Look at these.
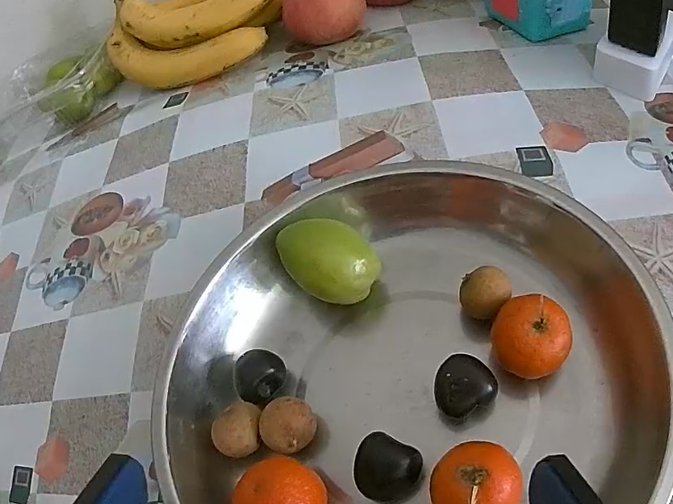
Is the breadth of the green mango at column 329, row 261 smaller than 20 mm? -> No.
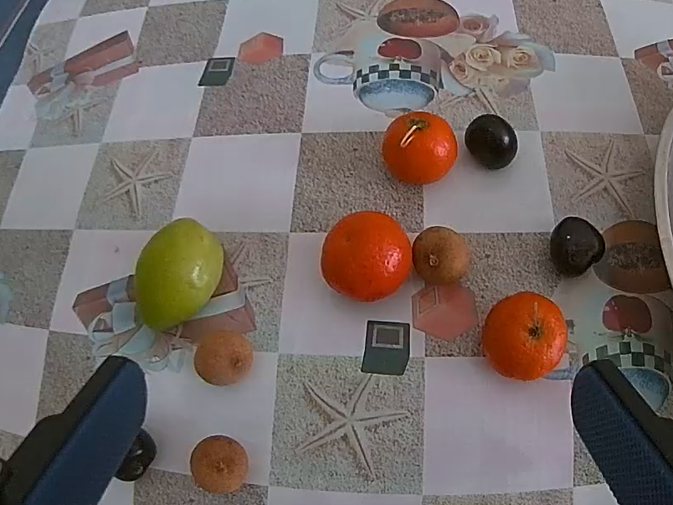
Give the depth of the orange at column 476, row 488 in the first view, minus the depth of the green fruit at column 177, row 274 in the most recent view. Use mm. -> -49
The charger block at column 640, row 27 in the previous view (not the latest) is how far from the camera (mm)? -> 243
